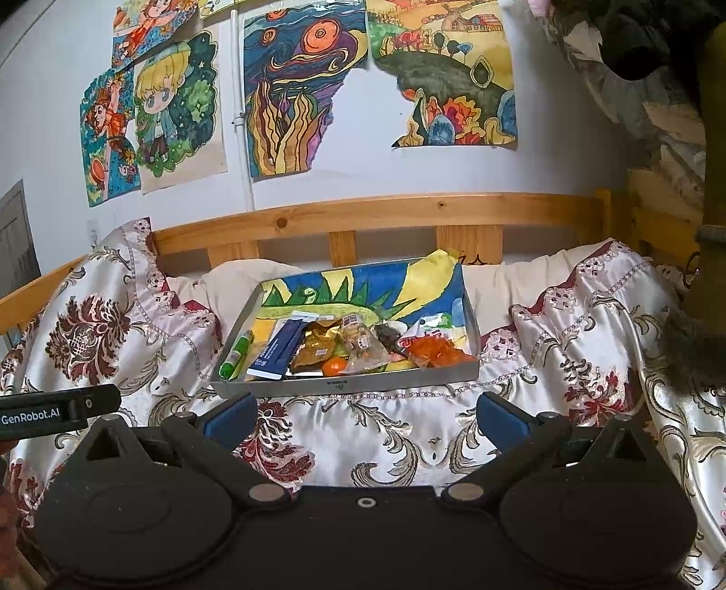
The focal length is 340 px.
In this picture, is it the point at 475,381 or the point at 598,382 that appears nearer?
the point at 598,382

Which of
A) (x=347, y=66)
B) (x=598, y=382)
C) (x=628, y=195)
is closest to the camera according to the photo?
(x=598, y=382)

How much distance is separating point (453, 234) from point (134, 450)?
56.5cm

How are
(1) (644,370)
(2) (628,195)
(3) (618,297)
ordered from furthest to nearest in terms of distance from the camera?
(2) (628,195) → (3) (618,297) → (1) (644,370)

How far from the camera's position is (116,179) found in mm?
651

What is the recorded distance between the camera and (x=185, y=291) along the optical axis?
57.1 centimetres

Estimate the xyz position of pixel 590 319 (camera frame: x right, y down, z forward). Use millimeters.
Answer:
(271, 8, 347)

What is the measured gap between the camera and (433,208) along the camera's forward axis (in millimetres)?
546

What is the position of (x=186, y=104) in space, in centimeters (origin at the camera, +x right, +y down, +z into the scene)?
(-39.7, -45.9, 56.3)

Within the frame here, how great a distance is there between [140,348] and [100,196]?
0.561m

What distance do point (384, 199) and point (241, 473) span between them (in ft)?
1.783

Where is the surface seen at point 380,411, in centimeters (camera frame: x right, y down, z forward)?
(1.5, 10.9, 36.5)

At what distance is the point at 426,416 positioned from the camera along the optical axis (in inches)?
13.70

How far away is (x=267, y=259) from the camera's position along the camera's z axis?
2.080ft

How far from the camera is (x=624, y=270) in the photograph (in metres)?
0.350

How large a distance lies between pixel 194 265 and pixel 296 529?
2.387 feet

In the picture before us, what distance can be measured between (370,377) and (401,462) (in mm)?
112

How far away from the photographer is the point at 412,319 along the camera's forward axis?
1.622 ft

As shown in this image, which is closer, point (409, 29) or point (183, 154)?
point (409, 29)

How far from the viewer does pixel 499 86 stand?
0.490m

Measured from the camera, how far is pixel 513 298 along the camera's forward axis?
44.3 centimetres

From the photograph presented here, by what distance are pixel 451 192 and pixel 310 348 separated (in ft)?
1.151
